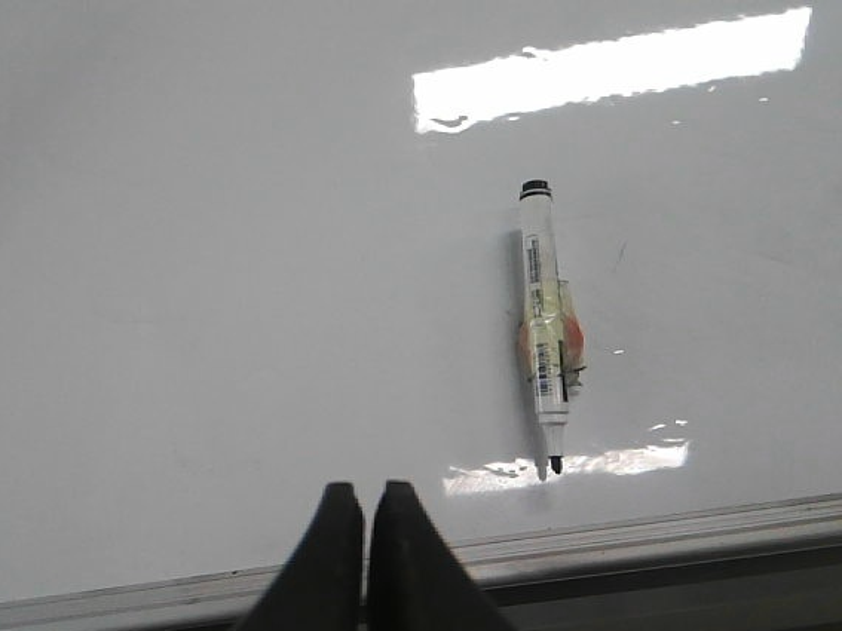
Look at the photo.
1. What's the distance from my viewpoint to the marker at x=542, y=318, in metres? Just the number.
0.331
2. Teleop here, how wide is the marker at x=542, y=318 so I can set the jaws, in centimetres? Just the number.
1.6
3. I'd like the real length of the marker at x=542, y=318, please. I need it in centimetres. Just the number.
13.4
